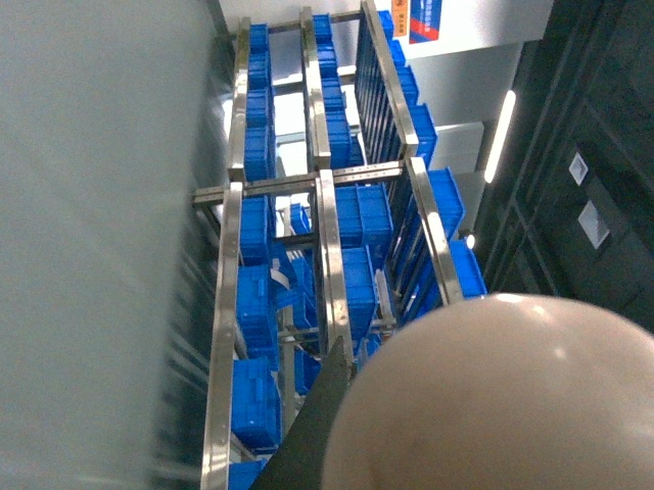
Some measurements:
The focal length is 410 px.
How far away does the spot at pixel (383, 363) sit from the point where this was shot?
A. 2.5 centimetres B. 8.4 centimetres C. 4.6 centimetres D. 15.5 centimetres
B
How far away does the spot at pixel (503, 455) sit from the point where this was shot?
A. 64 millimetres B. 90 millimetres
A
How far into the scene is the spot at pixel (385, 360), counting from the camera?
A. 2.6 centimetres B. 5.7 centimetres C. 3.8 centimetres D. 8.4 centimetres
D
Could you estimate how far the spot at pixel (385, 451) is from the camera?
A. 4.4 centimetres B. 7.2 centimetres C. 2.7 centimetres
B
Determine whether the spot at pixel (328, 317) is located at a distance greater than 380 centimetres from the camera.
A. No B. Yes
A
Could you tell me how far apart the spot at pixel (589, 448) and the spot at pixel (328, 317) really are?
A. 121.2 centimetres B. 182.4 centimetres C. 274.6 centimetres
B
